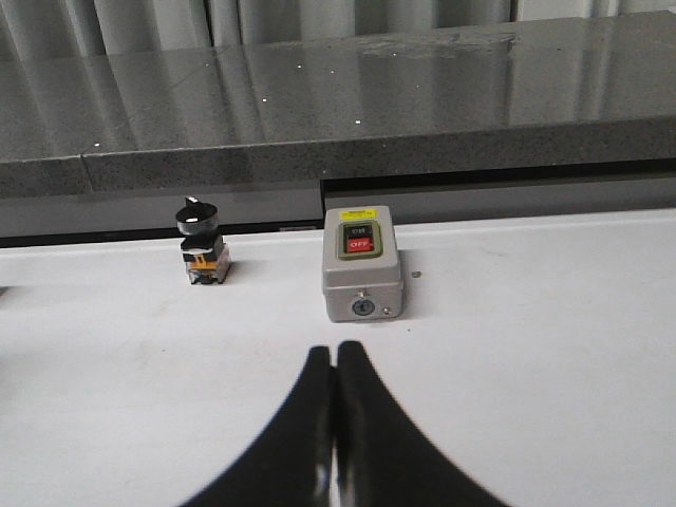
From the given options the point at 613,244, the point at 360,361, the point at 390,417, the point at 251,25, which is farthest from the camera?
the point at 251,25

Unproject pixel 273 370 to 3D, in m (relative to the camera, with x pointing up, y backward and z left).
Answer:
(-0.089, -0.359, 0.042)

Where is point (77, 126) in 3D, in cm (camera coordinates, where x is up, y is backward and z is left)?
(12.7, -57.9, 28.4)

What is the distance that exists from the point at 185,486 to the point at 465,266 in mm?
274

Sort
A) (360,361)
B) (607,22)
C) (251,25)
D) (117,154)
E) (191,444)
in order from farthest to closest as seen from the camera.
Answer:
(251,25)
(607,22)
(117,154)
(191,444)
(360,361)

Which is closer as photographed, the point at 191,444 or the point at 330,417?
the point at 330,417

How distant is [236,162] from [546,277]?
0.292m

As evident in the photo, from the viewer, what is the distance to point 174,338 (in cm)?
39.7

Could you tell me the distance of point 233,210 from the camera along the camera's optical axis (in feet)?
1.750

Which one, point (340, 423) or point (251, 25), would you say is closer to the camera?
point (340, 423)

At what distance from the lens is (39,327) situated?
42.3 centimetres

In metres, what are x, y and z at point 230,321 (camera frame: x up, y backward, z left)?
(-0.063, -0.409, 0.082)

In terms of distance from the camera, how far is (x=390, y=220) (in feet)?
1.403

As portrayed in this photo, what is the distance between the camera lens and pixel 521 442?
0.291 metres

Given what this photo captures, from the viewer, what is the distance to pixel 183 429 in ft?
1.053

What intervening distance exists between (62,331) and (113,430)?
5.15 inches

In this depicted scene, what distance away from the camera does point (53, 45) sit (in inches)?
43.23

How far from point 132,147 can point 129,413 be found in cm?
26.7

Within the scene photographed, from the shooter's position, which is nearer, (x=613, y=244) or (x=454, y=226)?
(x=613, y=244)

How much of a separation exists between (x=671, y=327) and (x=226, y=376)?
306 millimetres

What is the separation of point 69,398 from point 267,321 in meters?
0.143

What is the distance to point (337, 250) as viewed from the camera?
0.393m

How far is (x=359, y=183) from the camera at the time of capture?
1.712 ft
